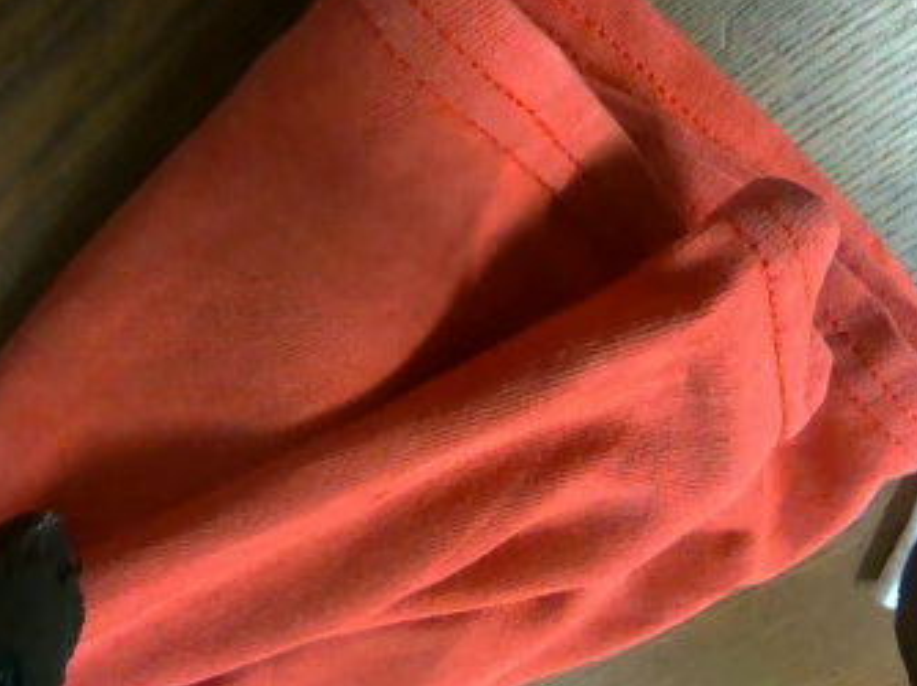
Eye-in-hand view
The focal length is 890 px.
How far is the red cloth at (487, 360) from my fingertips, in centimetres? Format: JSON Answer: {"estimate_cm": 5.5}
